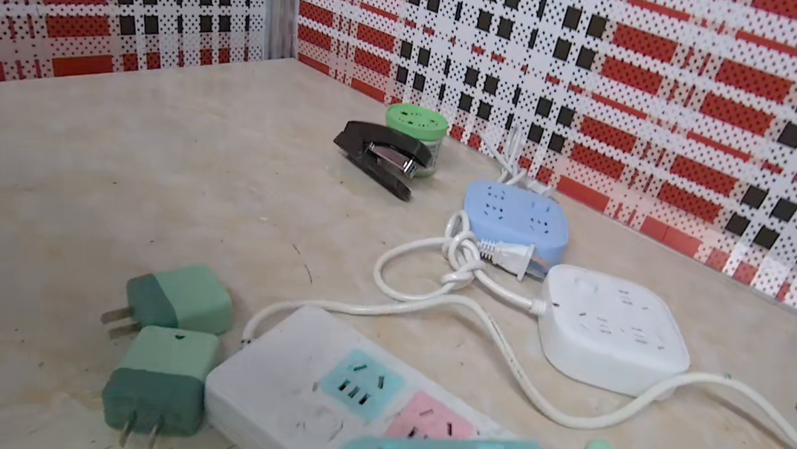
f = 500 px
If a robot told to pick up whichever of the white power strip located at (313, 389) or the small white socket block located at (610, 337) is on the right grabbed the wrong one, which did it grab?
the white power strip
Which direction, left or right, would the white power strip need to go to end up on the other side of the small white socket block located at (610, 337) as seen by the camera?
right
